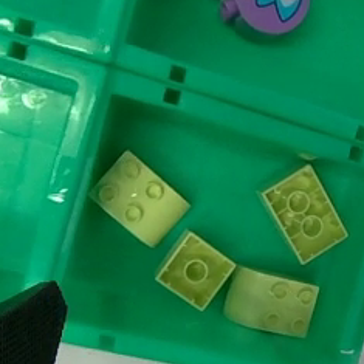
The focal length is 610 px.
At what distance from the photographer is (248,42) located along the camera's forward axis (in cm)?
34.3

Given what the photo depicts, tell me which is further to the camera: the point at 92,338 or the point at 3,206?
the point at 3,206

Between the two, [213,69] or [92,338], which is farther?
[213,69]

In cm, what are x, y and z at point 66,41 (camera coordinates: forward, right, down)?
(25.2, -4.5, -5.6)

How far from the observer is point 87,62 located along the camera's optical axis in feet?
0.83

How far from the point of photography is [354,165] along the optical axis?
0.916 feet

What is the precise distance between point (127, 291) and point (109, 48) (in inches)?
5.66

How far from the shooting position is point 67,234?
0.26 m

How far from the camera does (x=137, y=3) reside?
0.26 m

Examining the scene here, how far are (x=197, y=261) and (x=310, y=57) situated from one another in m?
0.13

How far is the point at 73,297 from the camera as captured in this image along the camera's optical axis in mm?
303

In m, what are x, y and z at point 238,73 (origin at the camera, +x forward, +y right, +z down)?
(0.342, 0.032, -0.060)

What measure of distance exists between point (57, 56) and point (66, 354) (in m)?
0.17

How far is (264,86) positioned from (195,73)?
8.9cm

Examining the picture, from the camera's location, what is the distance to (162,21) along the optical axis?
0.34m

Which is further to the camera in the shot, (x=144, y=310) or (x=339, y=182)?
(x=339, y=182)

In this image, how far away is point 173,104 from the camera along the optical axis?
0.875 feet

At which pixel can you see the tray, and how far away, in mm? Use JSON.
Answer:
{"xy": [98, 57], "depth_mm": 254}
